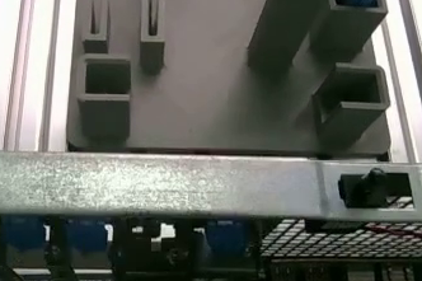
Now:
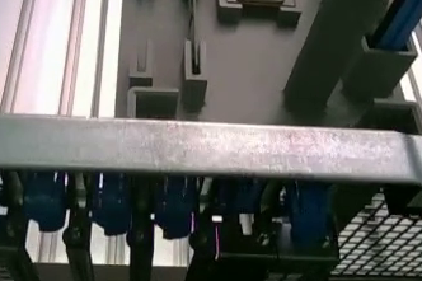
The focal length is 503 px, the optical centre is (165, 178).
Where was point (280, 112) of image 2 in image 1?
[243, 71]
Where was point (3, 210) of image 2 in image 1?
out of view
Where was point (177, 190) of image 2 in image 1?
hidden
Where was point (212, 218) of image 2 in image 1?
[133, 229]
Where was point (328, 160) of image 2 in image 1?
[230, 195]
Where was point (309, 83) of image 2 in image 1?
[272, 43]
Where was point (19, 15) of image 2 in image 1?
out of view
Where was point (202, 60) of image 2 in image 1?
[160, 19]
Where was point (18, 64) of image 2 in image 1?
out of view
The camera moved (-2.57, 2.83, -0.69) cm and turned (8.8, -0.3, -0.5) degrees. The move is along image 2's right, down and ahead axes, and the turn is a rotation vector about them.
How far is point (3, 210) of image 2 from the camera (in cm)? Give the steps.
Same point in image 1: out of view, so can't triangulate
Depth by eye ≈ 16.0 cm
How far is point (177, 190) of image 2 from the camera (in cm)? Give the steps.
Same point in image 1: hidden, so can't triangulate
Depth by eye ≈ 15.0 cm
